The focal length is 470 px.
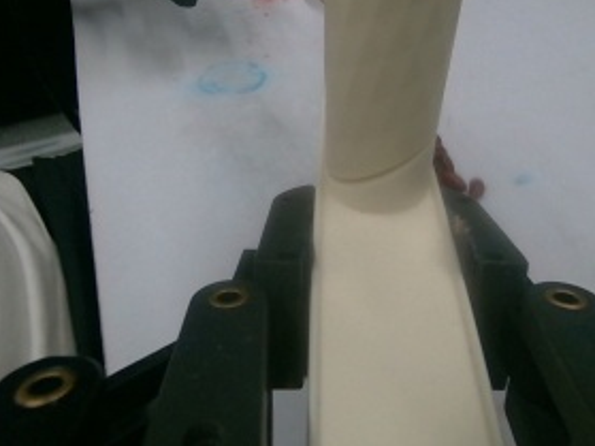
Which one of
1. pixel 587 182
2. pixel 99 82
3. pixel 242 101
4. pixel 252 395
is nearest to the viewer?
pixel 252 395

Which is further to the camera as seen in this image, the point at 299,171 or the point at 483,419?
the point at 299,171

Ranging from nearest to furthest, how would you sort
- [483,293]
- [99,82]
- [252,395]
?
1. [252,395]
2. [483,293]
3. [99,82]

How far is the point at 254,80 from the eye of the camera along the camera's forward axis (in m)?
0.334

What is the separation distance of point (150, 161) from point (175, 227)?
0.059 metres

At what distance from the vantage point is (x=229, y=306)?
2.78 inches

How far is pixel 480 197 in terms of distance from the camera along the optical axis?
0.800ft

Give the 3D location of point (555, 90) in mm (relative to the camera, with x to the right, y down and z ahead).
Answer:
(177, -91, 302)

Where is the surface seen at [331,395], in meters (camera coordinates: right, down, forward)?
(0.005, 0.025, 0.069)

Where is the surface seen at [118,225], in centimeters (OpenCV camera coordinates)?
(-9.4, 0.1, 25.4)

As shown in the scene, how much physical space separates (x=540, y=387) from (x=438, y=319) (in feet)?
0.060

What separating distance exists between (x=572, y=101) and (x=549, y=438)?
297mm

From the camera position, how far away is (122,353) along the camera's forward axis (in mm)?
205

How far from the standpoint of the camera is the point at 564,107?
0.289m

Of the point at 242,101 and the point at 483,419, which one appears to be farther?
the point at 242,101

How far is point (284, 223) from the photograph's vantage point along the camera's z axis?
9.2 cm

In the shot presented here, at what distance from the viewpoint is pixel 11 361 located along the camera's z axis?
226 millimetres

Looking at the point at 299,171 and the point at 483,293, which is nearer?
the point at 483,293

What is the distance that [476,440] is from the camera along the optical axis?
62 millimetres

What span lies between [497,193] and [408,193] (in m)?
0.172

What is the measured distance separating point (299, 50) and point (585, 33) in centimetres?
22.9

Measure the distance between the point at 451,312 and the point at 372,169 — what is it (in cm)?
3.4

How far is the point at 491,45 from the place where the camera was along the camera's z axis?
1.130 ft
